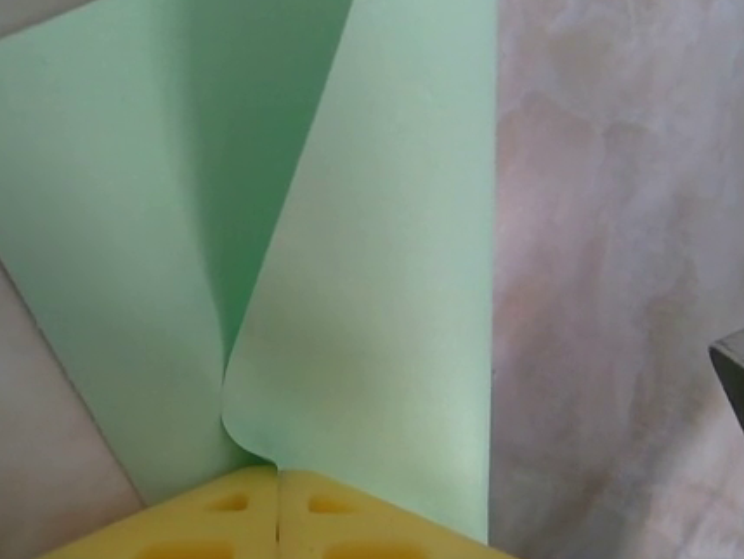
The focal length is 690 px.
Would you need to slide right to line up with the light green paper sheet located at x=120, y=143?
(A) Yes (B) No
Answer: B
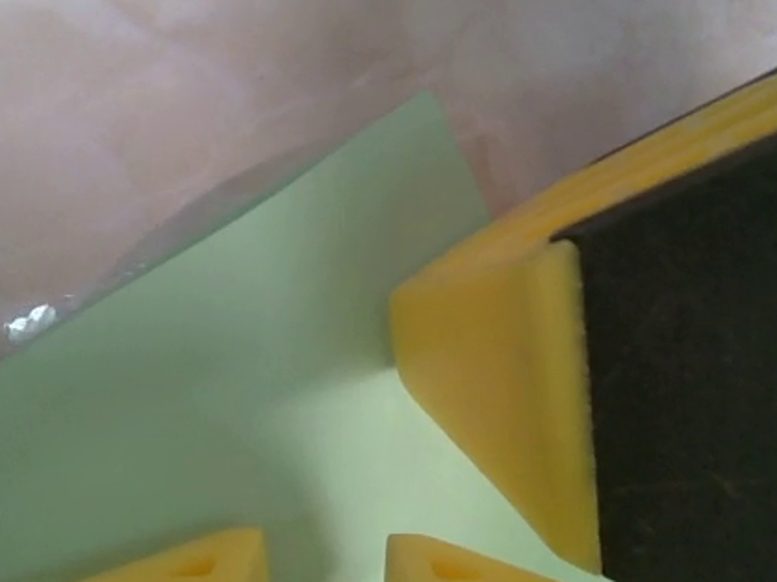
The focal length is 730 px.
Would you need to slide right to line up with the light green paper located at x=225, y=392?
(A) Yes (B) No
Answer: B
